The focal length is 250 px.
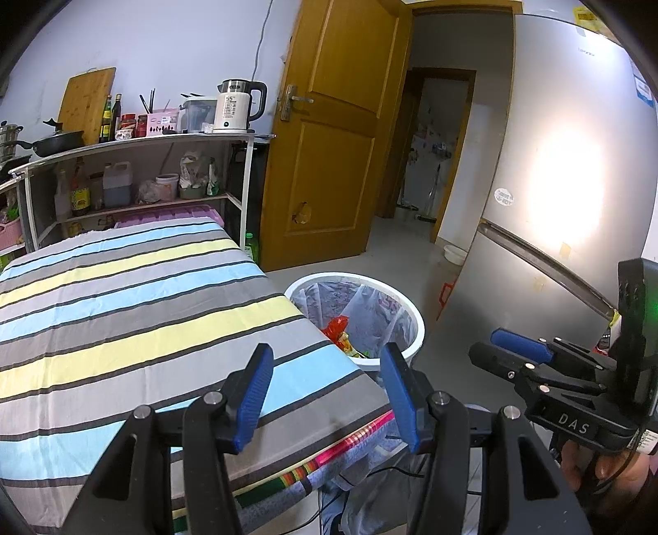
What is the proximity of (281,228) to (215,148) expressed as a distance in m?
0.58

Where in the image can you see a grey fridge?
(576, 173)

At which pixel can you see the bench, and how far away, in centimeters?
(123,313), 23.8 centimeters

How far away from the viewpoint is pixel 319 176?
125.1 centimetres

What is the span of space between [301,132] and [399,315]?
3.286ft

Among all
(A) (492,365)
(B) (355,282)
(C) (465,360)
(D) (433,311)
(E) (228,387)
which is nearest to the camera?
(E) (228,387)

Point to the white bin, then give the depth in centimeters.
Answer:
[407,313], 44.7 centimeters

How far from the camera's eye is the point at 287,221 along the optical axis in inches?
50.35

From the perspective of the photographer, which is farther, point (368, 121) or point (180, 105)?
point (368, 121)

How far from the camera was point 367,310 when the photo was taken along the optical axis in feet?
1.70

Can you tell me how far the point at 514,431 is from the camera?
0.05m

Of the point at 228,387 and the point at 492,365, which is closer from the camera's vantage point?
the point at 228,387

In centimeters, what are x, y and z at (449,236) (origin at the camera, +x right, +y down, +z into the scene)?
(124.6, -46.0, 230.4)

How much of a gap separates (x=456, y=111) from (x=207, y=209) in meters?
2.96

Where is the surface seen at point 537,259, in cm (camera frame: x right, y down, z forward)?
(53.1, -5.8, 46.6)

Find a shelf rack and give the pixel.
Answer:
(136,144)

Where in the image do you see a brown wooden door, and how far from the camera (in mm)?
(337, 136), 1173 mm

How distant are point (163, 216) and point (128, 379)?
3.633ft

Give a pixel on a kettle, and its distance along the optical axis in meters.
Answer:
[239,105], 0.753 meters

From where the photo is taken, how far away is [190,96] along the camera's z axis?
30.76 inches

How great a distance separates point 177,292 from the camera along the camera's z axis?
29.6 centimetres

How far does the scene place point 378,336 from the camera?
51.1 centimetres

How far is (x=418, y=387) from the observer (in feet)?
0.27
